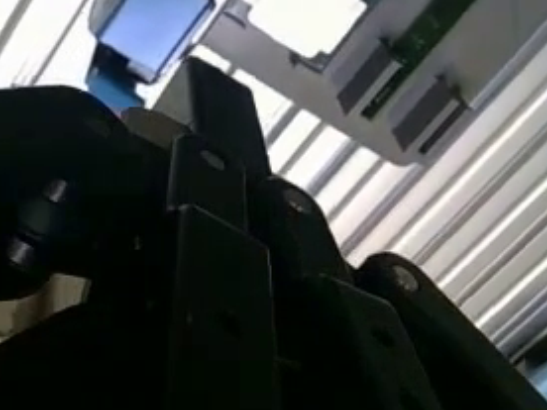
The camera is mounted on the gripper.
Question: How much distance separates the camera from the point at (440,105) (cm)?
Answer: Maybe 37.2 cm.

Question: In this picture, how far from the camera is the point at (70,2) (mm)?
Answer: It's about 351 mm away.

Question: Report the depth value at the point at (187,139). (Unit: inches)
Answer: The point at (187,139) sits about 4.8 in away.

